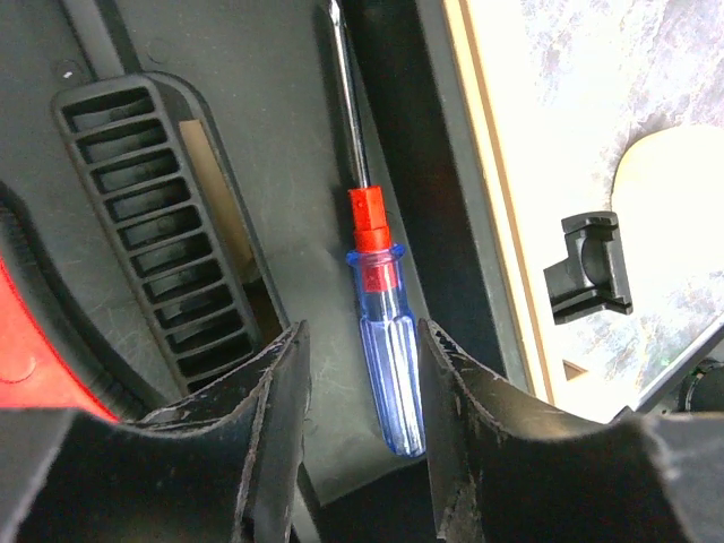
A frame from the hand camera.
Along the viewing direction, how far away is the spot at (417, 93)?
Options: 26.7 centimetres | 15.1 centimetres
15.1 centimetres
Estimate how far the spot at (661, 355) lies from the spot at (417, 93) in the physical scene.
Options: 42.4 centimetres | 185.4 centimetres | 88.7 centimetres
42.4 centimetres
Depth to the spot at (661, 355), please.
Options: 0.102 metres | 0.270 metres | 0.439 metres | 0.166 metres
0.439 metres
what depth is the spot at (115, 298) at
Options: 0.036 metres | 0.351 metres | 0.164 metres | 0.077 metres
0.164 metres
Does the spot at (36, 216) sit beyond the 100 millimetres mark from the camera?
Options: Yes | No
Yes
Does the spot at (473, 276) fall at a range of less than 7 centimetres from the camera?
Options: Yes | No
No
